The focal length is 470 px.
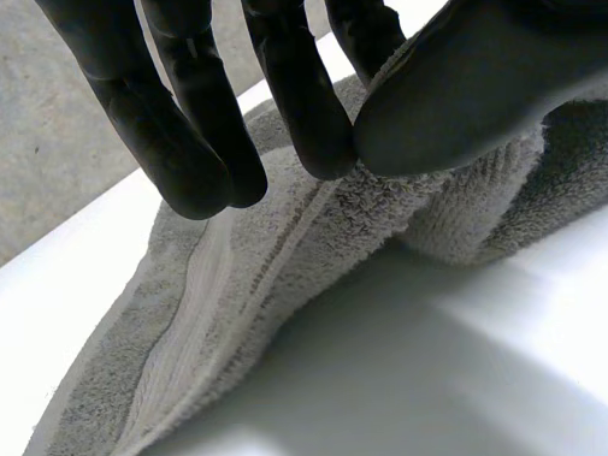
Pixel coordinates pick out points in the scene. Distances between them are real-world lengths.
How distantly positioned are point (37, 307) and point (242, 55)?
484 mm

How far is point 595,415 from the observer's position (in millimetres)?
159

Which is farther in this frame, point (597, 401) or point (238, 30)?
point (238, 30)

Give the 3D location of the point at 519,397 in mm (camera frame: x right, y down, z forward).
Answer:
(82, 65, 176)

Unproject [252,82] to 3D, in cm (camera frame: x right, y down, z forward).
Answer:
(-8.5, -24.2, 78.2)

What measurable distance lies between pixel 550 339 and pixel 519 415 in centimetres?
3.5

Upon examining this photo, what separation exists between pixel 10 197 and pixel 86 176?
0.325ft

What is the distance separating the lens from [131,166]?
0.731 meters

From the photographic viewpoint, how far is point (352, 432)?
19.8 centimetres

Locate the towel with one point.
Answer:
(236, 320)

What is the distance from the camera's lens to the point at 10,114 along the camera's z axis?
0.646 metres

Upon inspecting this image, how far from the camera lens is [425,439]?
18.1 centimetres

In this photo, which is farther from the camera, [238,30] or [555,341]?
[238,30]

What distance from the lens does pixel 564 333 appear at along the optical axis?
0.608 ft

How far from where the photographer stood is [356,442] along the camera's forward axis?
0.636ft

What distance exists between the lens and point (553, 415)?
16.6 centimetres

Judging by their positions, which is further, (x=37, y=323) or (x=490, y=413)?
(x=37, y=323)

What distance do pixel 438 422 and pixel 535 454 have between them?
0.036 m
